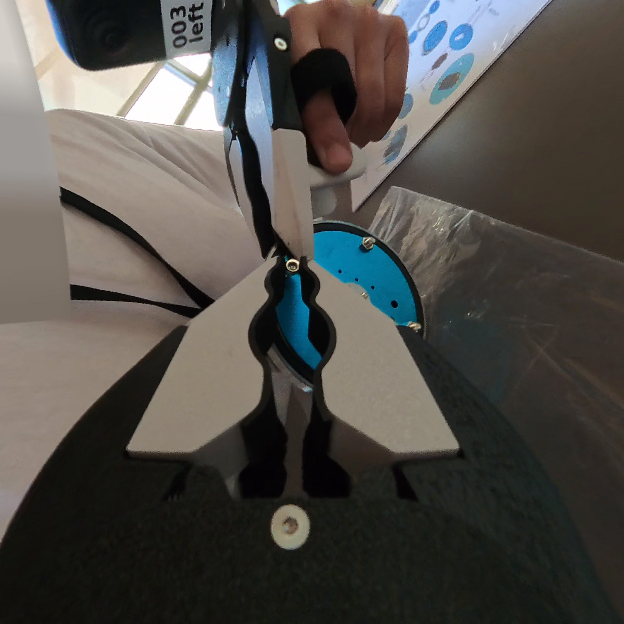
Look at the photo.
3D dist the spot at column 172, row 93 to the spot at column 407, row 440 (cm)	309
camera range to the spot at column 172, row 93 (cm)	242
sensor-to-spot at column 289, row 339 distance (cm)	15
